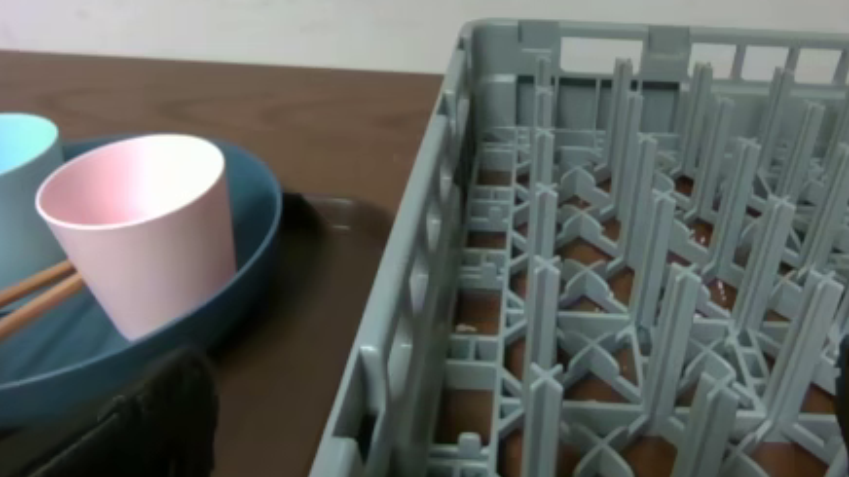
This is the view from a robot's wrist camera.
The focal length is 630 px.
1. Right or left: which way to slide the gripper toward the pink cup @ (156,240)? Reply in plain English.
Left, no doubt.
2. Along the line the hand is pointing, how far ahead of the fingertips does the blue plate @ (0,394) lie? Reply in plain English.
Around 4.1 in forward.
3. In the direction the fingers point, how far is the pink cup @ (156,240) ahead of the jaws? Reply in plain English.
Still 6.0 in.
4. is the blue plate @ (0,394) left of the jaws
(Y/N)
Y.
